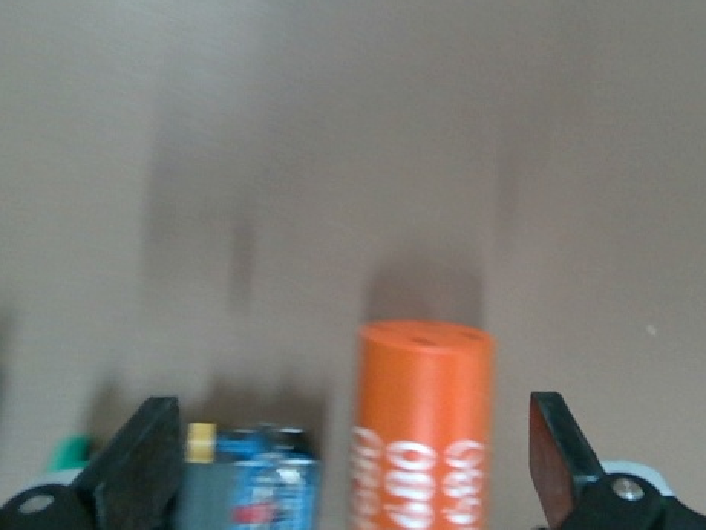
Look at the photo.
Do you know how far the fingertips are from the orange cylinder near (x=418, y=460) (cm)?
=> 3.5 centimetres
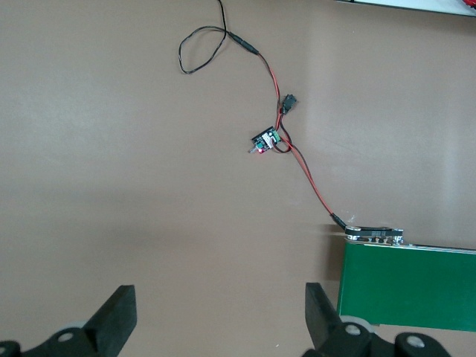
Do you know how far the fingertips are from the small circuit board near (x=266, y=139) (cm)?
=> 43.0 centimetres
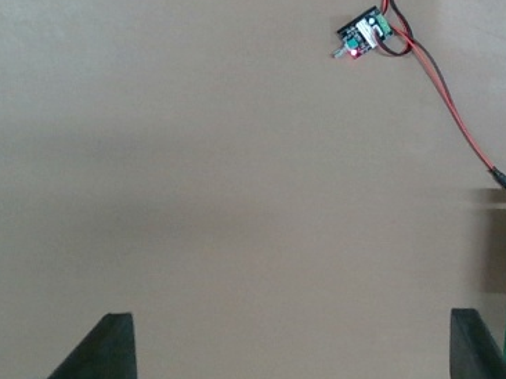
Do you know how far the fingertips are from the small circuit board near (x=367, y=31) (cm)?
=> 42.4 centimetres
